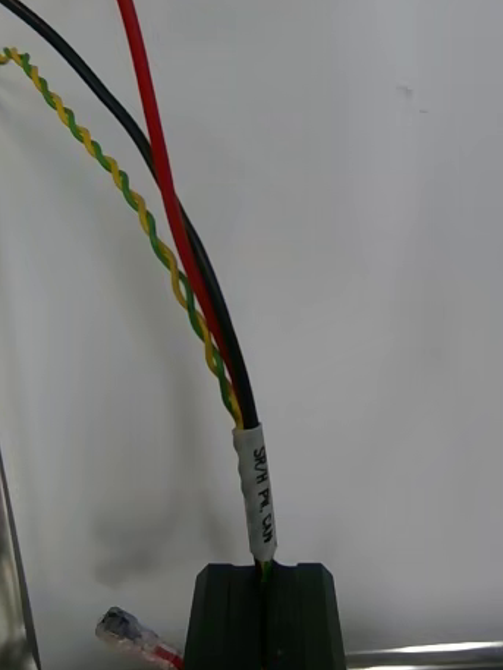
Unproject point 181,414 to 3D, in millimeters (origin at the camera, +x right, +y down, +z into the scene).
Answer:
(-19, 21, 157)

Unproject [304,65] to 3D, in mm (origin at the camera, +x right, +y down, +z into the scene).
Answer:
(12, -63, 130)

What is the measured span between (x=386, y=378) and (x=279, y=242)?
4.6 centimetres

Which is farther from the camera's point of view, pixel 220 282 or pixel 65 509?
pixel 65 509

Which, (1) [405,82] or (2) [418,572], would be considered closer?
(1) [405,82]

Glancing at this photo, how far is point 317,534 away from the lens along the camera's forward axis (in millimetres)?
166

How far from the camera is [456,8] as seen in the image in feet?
0.411

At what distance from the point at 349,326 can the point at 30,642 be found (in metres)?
0.135

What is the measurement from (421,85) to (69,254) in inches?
3.72

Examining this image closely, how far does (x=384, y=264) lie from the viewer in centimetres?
14.3

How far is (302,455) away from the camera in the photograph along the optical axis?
0.159m

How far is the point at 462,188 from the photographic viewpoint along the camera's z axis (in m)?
0.137

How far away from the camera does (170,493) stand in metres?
0.164

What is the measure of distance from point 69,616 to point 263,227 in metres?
0.129

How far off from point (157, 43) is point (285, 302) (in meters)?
0.069

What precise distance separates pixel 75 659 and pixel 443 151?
178mm

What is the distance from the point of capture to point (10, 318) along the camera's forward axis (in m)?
0.151

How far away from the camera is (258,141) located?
0.136 m

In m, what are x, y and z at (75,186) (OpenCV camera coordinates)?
(-0.043, -0.036, 0.141)

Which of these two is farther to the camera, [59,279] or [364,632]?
[364,632]

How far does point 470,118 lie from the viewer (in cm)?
13.2
